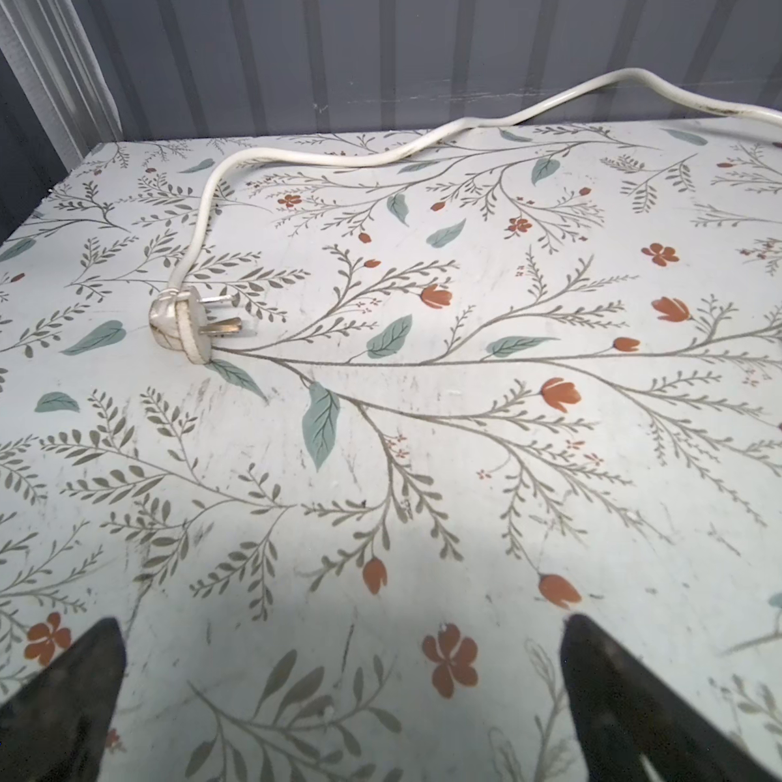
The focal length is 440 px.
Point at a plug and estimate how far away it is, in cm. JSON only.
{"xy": [182, 330], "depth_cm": 18.5}
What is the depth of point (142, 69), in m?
0.38
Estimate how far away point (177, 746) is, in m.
0.12
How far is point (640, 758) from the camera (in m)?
0.07
